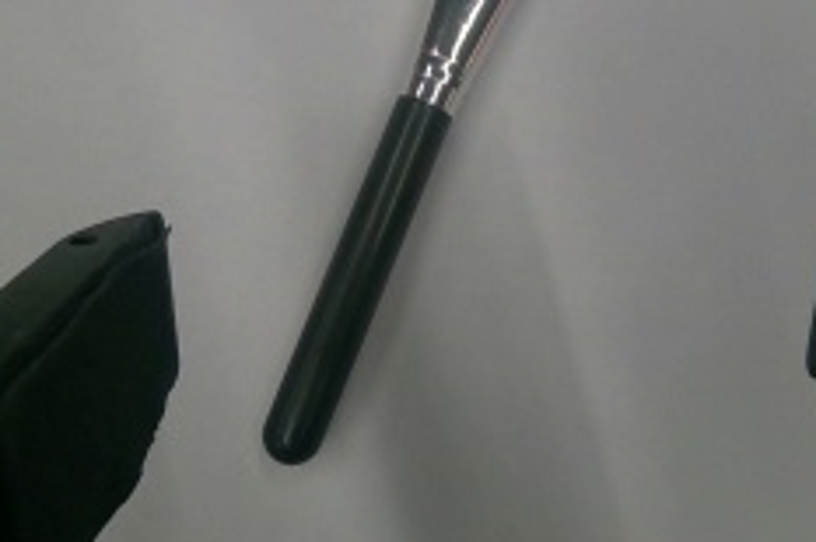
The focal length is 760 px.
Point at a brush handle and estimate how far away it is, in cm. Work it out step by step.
Location: (376, 232)
Edge pixels: (283, 458), (426, 105)
Size in the image = sqrt((426 - 283)^2 + (458 - 105)^2) = 381 px
Real size: about 7.4 cm
Distance = focal length * real size / size in the image = 760 * 7.4 / 381 = 14.8 cm
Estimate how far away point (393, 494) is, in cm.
15.4
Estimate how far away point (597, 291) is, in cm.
15.7
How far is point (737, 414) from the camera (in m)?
0.15
